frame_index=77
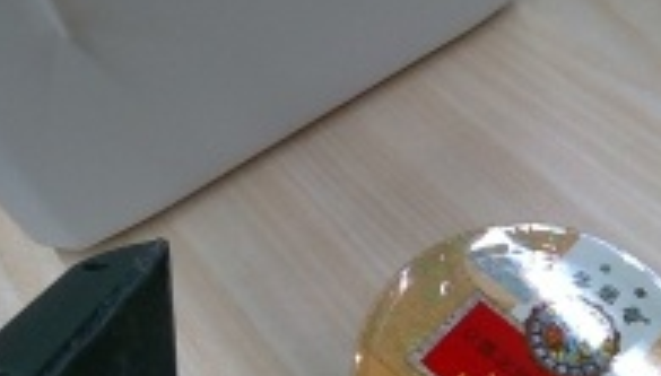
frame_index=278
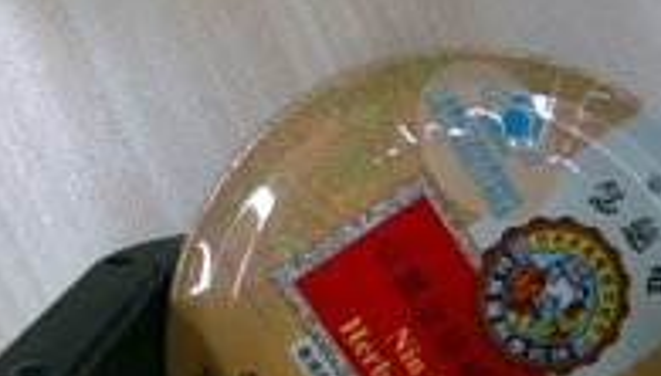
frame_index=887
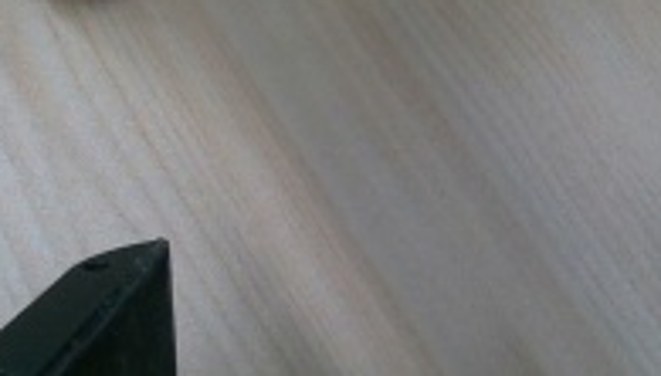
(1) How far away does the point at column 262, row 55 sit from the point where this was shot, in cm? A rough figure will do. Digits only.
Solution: 15
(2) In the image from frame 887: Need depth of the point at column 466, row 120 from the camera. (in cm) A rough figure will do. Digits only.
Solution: 14
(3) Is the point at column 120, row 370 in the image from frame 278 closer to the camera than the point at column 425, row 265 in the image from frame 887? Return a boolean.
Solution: True
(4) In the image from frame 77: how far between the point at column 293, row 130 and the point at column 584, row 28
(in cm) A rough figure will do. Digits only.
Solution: 9
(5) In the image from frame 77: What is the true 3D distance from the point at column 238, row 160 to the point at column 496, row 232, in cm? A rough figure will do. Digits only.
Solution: 7
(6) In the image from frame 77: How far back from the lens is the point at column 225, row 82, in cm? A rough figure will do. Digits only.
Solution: 17
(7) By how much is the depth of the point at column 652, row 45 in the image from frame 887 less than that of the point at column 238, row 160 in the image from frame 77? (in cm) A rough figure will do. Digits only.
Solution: 4
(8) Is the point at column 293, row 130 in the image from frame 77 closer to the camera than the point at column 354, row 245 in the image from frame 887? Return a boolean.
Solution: False
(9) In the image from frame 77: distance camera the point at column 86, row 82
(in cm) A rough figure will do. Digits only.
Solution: 15
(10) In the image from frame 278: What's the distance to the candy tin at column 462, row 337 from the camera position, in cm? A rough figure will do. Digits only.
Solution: 8
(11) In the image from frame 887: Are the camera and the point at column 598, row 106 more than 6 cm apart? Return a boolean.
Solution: True
